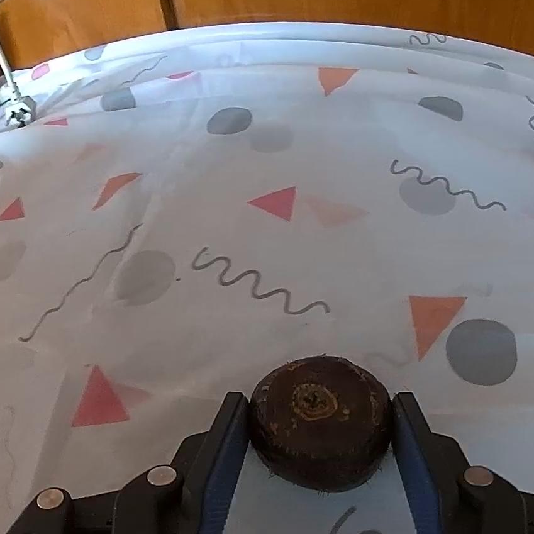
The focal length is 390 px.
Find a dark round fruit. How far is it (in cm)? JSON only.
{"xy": [318, 417], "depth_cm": 10.6}
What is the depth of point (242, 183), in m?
0.200
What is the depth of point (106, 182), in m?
0.205
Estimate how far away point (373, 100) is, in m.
0.221
